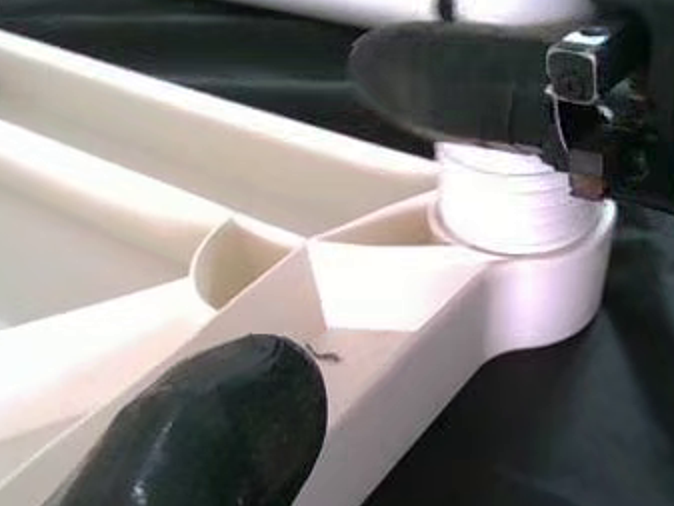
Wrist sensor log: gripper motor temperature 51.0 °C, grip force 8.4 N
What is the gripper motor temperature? The gripper motor temperature is 51.0 °C.
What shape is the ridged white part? The ridged white part is cylindrical.
Please verify whether the lens is less than 9.2 cm from the corner socket seen at (527,245). Yes or no? no
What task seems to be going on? A white threaded part is being fitted into the corner of a white plastic frame.
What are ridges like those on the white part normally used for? Screwing parts together
